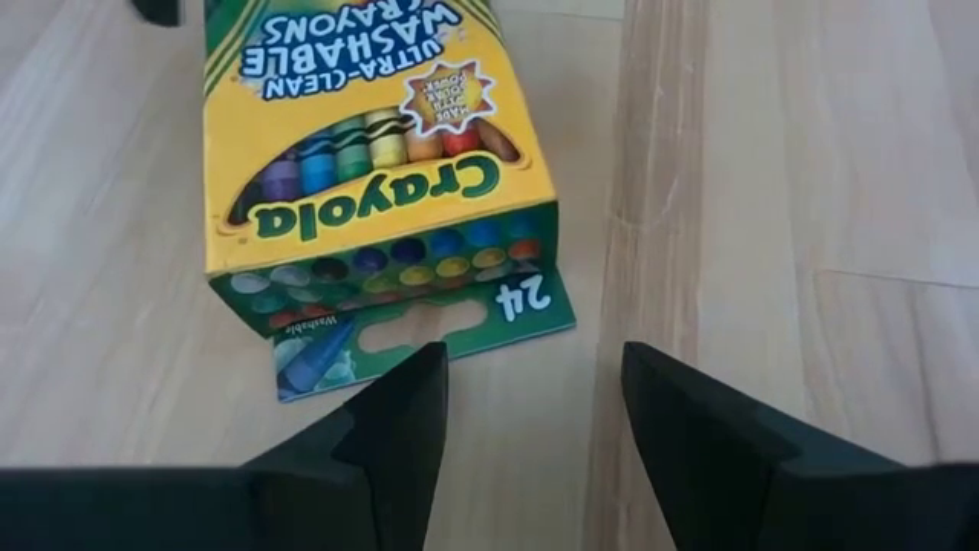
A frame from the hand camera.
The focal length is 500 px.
Operator: Check whether the box at (383, 199) sits less than 4 inches away from the jaw tips. (yes/no)
Robot: Yes
